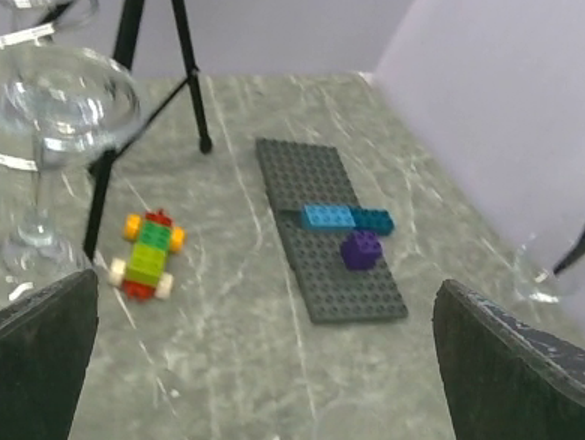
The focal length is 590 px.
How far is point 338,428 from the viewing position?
0.58 metres

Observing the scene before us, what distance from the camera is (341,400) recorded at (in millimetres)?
610

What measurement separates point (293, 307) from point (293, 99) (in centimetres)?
40.4

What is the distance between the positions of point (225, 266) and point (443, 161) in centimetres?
49.8

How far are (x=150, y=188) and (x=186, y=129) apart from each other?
13.0 centimetres

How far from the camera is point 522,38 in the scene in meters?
0.88

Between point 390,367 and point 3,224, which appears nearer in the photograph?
point 3,224

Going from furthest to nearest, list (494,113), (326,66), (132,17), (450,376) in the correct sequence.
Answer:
(326,66) → (494,113) → (132,17) → (450,376)

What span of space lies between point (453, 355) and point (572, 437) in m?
0.05

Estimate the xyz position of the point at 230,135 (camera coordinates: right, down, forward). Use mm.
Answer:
(-88, -118, 826)

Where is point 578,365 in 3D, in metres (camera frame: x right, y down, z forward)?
(0.044, 0.022, 0.090)

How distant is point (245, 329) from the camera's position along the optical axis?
2.038 feet

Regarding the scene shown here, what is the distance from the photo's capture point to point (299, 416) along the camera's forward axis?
57.9cm

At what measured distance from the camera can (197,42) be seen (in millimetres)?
849

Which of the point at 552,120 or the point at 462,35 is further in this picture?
the point at 462,35

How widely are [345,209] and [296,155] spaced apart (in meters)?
0.12

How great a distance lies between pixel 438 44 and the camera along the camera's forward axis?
3.269 feet

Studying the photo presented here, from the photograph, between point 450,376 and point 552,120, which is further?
point 552,120

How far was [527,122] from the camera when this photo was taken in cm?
89.8

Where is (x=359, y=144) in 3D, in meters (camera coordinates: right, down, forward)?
(0.106, -0.119, 0.939)

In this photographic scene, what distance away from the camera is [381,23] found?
3.354ft

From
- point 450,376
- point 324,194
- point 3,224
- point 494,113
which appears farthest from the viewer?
point 494,113

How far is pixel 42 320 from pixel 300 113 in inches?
33.07
